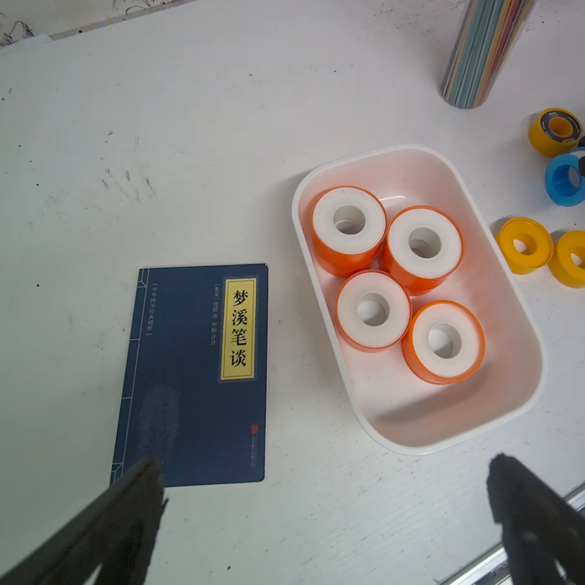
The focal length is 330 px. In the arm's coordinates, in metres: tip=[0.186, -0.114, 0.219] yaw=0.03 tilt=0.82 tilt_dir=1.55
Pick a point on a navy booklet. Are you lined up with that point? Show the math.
Navy booklet: at (191, 379)
Going straight down, the gripper lands at: (323, 436)
Offset right in the image ≈ -0.120 m
Offset up in the image ≈ 0.046 m
Image right, in the arm's axes = (cos(yaw), sin(yaw)) = (cos(0.03), sin(0.03)) = (1.000, 0.030)
Image up, in the arm's axes = (-sin(yaw), cos(yaw)) = (-0.030, 1.000)
Move = offset right × image right + offset up × image up = -0.120 × (1.000, 0.030) + 0.046 × (-0.030, 1.000) = (-0.121, 0.042) m
Goal = tip + move = (0.186, -0.114) + (-0.121, 0.042) = (0.065, -0.072) m
Distance to move = √((-0.121)² + 0.042²) = 0.128 m
Lined up (within 0.02 m)? 0.128 ≥ 0.02, so no
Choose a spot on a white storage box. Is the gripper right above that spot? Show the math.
White storage box: at (429, 446)
Going straight down, the gripper lands at: (323, 436)
Offset right in the image ≈ 0.074 m
Offset up in the image ≈ -0.004 m
Image right, in the arm's axes = (cos(yaw), sin(yaw)) = (cos(0.03), sin(0.03)) = (1.000, 0.030)
Image up, in the arm's axes = (-sin(yaw), cos(yaw)) = (-0.030, 1.000)
Move = offset right × image right + offset up × image up = 0.074 × (1.000, 0.030) + (-0.004) × (-0.030, 1.000) = (0.074, -0.002) m
Goal = tip + move = (0.186, -0.114) + (0.074, -0.002) = (0.260, -0.116) m
Distance to move = √(0.074² + (-0.002)²) = 0.074 m
Lined up (within 0.02 m)? 0.074 ≥ 0.02, so no
